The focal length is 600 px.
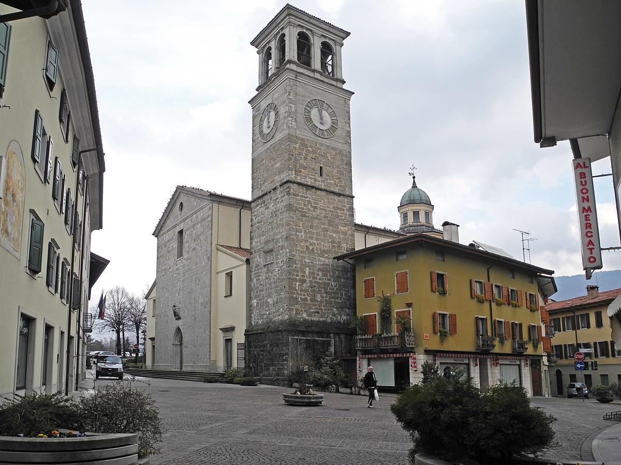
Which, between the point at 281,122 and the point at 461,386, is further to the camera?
the point at 281,122

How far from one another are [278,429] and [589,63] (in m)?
10.1

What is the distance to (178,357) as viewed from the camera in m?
43.8

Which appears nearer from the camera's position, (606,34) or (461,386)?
(606,34)

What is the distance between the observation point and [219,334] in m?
39.3

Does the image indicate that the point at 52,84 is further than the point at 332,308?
No

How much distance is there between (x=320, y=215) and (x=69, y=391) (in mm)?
16934

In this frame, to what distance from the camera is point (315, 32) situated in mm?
37656

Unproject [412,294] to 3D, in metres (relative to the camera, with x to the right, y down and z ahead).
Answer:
(5.08, 3.07, 29.91)

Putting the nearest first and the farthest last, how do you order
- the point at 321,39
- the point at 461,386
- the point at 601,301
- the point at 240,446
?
the point at 461,386 → the point at 240,446 → the point at 321,39 → the point at 601,301

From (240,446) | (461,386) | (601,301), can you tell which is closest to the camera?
(461,386)

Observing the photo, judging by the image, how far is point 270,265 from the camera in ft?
112

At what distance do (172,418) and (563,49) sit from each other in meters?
13.0

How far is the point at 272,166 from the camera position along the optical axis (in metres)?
35.7

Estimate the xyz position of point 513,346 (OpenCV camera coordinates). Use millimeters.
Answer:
(11394, 6401, 33781)

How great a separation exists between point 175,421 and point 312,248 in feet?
65.5

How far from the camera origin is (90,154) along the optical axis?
74.0 ft

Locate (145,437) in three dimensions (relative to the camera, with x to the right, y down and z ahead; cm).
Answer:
(-222, 277, 812)

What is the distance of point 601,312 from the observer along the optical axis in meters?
46.9

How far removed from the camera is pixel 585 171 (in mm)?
8977

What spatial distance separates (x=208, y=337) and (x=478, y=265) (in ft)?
59.1

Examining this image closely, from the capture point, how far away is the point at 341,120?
37750mm

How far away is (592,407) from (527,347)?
32.4ft
